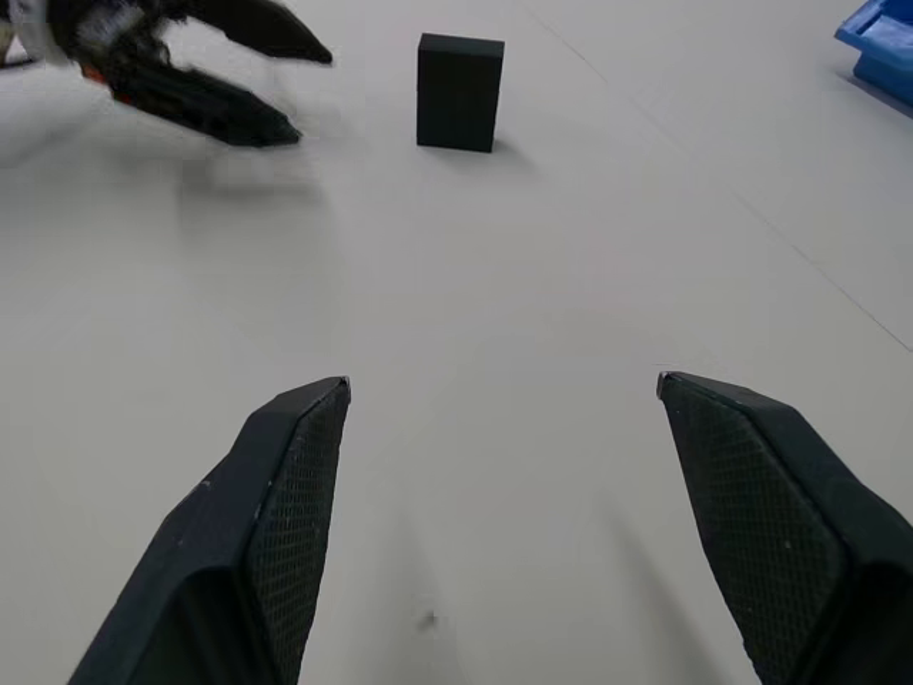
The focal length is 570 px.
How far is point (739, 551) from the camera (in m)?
0.07
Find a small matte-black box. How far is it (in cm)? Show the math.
Position in the image: (458, 67)
Opposite edges: (418, 88), (498, 97)
Span in the image = √((498 - 418)² + (97 - 88)²) = 81 px
Physical span ≈ 4.0 cm
Distance from the camera = focal length · physical span / span in the image = 570 · 4.0 / 81 = 28.1 cm
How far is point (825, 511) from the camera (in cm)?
6.1
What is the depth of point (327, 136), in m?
0.31
